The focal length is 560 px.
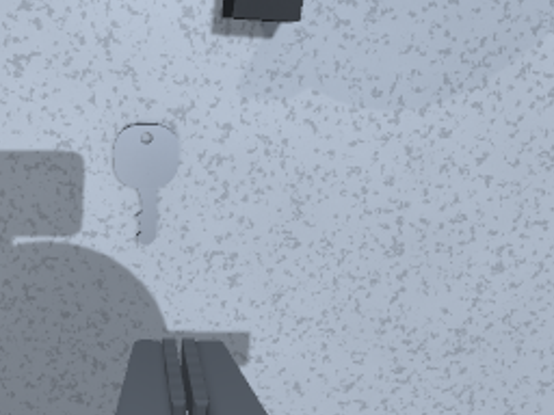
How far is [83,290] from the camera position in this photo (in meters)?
0.193

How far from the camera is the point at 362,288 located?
0.220 meters

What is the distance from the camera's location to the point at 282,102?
191mm

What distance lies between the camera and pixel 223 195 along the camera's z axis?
0.641 feet

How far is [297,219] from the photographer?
0.205 m

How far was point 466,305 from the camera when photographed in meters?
0.233
